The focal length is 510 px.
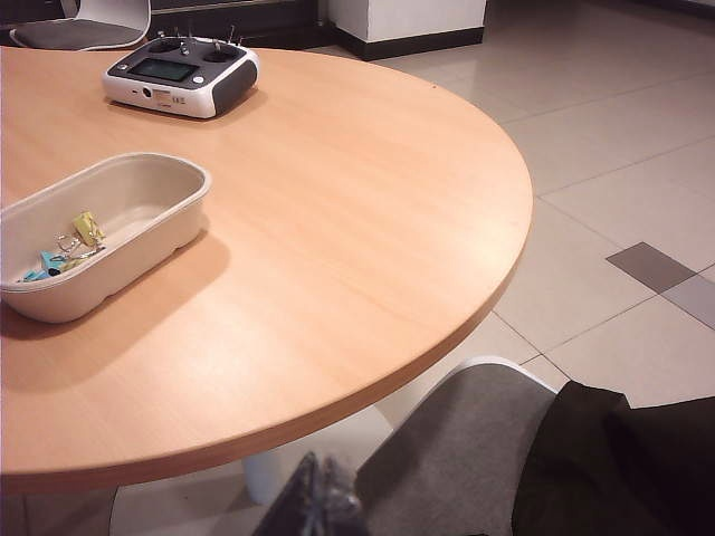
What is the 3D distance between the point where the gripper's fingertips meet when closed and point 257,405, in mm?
233

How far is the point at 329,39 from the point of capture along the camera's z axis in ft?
11.886

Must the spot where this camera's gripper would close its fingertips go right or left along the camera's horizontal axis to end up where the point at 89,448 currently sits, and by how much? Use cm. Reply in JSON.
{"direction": "left", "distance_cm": 14.7}

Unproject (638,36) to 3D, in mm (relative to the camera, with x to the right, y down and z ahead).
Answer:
(2172, -1822, 4033)

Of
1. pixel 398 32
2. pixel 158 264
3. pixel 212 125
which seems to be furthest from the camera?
pixel 398 32

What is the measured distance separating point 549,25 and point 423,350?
15.152 ft

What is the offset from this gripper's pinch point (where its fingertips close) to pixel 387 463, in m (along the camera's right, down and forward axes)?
(0.036, 0.195, 0.504)

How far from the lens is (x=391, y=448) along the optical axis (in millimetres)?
617

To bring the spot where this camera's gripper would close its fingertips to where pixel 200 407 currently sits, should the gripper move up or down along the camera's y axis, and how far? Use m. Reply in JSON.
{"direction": "down", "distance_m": 0.050}

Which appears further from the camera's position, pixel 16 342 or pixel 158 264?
pixel 158 264

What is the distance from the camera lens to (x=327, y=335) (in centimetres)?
36.4

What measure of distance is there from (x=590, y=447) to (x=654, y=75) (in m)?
3.492

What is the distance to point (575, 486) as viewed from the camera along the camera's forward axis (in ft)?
1.808

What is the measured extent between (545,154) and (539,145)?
0.086m

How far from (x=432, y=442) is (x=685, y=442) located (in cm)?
26.4

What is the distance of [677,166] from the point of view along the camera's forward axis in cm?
231.0

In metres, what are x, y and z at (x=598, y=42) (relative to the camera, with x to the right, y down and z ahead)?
(1.759, -1.678, 3.834)

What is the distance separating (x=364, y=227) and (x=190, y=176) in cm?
16.2

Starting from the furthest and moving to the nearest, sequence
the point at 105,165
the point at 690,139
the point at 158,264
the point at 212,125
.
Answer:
the point at 690,139 > the point at 212,125 > the point at 105,165 > the point at 158,264

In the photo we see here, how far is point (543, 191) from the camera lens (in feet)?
6.891

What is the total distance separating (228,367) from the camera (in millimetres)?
339

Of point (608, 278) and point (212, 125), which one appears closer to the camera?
point (212, 125)

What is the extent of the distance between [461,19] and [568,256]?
252.3cm

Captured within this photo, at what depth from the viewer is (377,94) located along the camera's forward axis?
740 mm

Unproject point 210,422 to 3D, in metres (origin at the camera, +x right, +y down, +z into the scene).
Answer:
(-0.092, 0.094, 0.306)

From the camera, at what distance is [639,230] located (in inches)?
74.58
